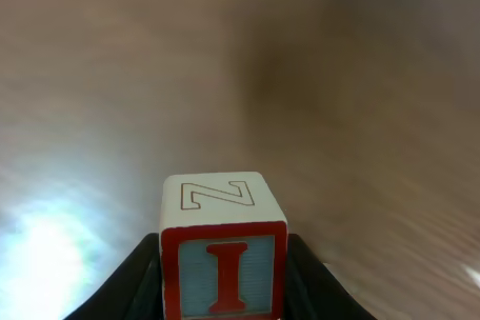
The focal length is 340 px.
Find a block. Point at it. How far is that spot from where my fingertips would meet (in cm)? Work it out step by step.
Where the fingertips would meet: at (217, 251), depth: about 9.5 cm
Block: at (223, 225), depth: about 7.8 cm
Forward = object depth - fingertip depth = 7.8 - 9.5 = -1.7 cm
Right of the fingertips: about 0.2 cm
Down from the fingertips: about -1.2 cm
Distance = sqrt(forward^2 + right^2 + down^2) = sqrt((-1.7)^2 + 0.2^2 + (-1.2)^2) = 2.1 cm
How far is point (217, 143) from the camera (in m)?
0.209
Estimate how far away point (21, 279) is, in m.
0.201
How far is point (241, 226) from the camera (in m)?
0.078
